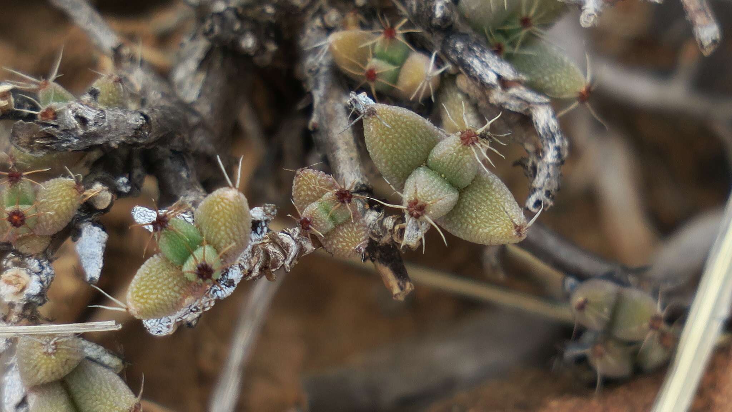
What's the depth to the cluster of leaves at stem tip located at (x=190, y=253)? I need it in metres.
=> around 0.053 m
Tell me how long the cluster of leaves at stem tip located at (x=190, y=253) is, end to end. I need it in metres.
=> around 0.011 m
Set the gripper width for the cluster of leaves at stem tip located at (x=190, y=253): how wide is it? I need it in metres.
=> around 0.006 m
